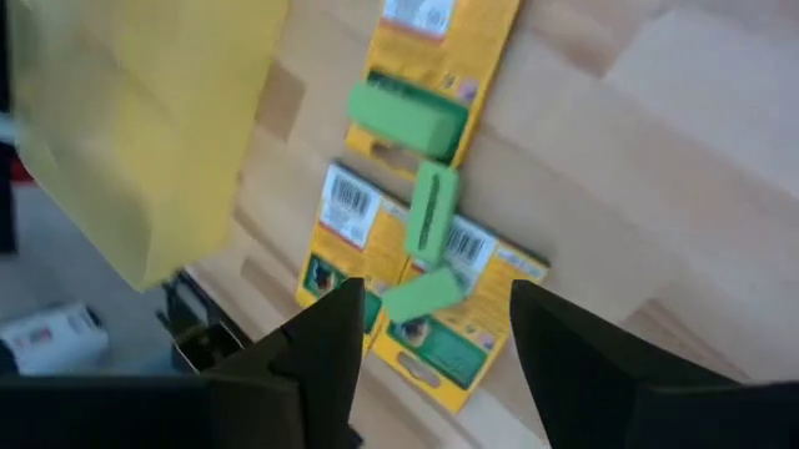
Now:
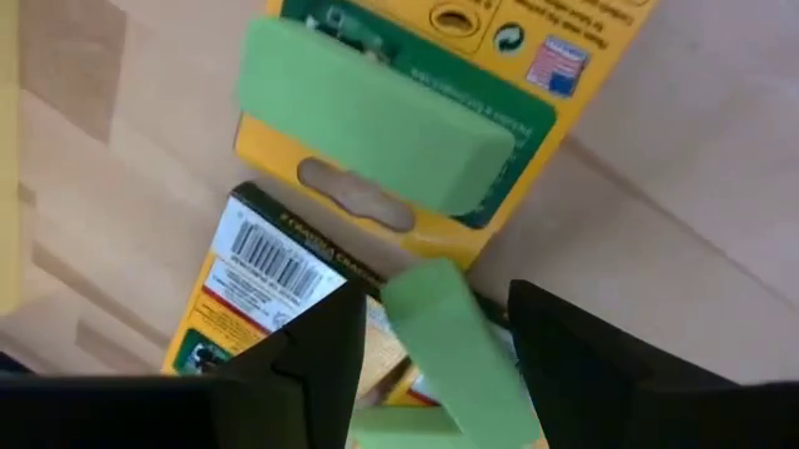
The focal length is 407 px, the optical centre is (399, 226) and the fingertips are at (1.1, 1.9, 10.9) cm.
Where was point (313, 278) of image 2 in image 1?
[368, 199]
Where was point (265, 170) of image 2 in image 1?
[352, 147]
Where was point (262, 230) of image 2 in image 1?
[345, 178]
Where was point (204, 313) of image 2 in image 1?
[318, 239]
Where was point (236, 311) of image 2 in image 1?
[333, 232]
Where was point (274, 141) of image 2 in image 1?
[361, 135]
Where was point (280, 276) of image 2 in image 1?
[353, 202]
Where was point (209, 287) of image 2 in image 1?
[321, 221]
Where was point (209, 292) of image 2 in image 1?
[321, 224]
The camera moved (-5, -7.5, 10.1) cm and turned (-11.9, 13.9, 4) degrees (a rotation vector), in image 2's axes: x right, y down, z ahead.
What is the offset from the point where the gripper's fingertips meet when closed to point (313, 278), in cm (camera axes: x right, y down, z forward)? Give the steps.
Match in image 1: (368, 199)
Lens distortion: small
Corrected for the turn = (368, 199) rotated by (11.9, -13.9, -4) degrees = (256, 114)
Shift in y = 114 − 278 = -164 px
Pixels from centre = 114 − 226 = -112 px
Depth = (focal length × move down − pixels from centre × move ahead) / shift = (407 × (-7.5) − (-112) × 10.1) / (-164) = (-3052.5 − (-1131.2)) / (-164) = -1921.3 / (-164) = 11.7 cm
Right of the camera = (x − centre x) × depth / focal length = (313 − 399) × 11.7 / 407 = -2.5 cm
Down from the camera = (y − centre y) × depth / focal length = (278 − 226) × 11.7 / 407 = 1.5 cm
Offset = (right, down, depth) − fingertips = (-2.5, 1.5, 11.7) − (1.1, 1.9, 10.9) = (-3.6, -0.4, 0.8) cm
Between the fingers? maybe
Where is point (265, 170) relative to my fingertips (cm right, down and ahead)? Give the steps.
Match in image 1: (352, 147)
Lens distortion: small
Corrected for the turn = (352, 147) rotated by (11.9, -13.9, -4) degrees = (230, 53)
Shift in y = 53 − 170 = -117 px
Pixels from centre = 53 − 226 = -173 px
Depth = (focal length × move down − pixels from centre × move ahead) / shift = (407 × (-7.5) − (-173) × 10.1) / (-117) = (-3052.5 − (-1747.3)) / (-117) = -1305.2 / (-117) = 11.2 cm
Right of the camera = (x − centre x) × depth / focal length = (265 − 399) × 11.2 / 407 = -3.7 cm
Down from the camera = (y − centre y) × depth / focal length = (170 − 226) × 11.2 / 407 = -1.5 cm
Offset = (right, down, depth) − fingertips = (-3.7, -1.5, 11.2) − (1.1, 1.9, 10.9) = (-4.8, -3.4, 0.3) cm
Between the fingers? no
